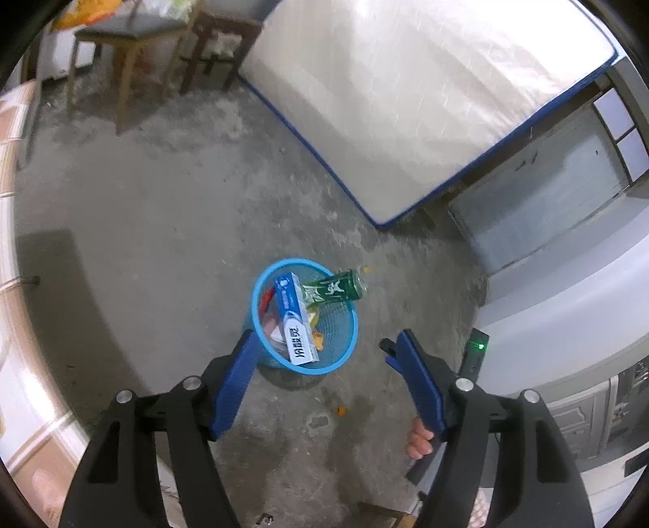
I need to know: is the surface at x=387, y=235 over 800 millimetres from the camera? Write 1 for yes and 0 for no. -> 1
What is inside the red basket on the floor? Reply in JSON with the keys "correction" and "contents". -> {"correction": "The basket is blue, not red.", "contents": ["a green bottle", "a blue and white box", "other small items"]}
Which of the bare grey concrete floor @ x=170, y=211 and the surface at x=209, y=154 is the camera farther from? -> surface at x=209, y=154
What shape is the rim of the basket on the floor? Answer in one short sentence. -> The rim of the basket is round.
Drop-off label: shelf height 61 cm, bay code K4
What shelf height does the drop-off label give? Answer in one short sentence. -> The label gives a shelf height of 61 cm.
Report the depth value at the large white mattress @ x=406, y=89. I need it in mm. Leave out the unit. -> 800
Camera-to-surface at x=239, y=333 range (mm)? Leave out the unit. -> 619
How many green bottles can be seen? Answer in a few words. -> Just one bottle.
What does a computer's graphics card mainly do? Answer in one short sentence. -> It mainly produces the images that are shown on the screen.
